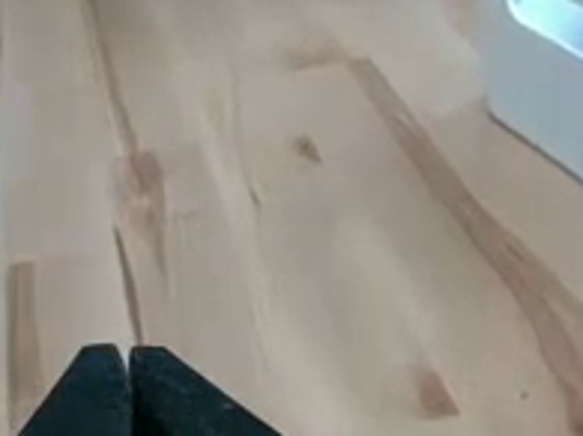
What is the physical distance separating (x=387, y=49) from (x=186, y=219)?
15.5 centimetres

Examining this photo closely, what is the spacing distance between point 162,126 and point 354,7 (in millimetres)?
138

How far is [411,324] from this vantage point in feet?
1.073

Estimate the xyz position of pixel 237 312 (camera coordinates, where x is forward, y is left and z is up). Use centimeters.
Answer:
(33.4, 1.9, -3.2)

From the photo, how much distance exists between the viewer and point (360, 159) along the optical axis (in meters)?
0.407

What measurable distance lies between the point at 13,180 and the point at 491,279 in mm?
198

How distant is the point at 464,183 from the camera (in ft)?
1.276

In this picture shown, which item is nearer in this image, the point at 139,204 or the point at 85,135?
the point at 139,204

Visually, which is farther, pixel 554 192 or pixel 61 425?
pixel 554 192

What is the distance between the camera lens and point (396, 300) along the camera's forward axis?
337mm

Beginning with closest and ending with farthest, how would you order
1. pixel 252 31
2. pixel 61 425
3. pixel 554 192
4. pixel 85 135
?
pixel 61 425 < pixel 554 192 < pixel 85 135 < pixel 252 31

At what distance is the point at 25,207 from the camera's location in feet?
1.297

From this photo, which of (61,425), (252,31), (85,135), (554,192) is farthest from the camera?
(252,31)

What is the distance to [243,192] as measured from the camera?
394 millimetres

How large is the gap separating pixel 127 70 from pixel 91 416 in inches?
16.60

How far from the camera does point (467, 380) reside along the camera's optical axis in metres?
0.305

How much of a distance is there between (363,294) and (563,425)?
0.078 metres

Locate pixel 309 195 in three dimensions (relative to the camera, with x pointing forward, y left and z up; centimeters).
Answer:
(39.0, -0.5, 0.9)

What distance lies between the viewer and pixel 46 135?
441 millimetres

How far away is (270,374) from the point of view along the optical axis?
0.309 m

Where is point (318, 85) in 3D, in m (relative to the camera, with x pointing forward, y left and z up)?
(0.462, -0.010, 0.061)

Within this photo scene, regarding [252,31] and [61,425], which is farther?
[252,31]
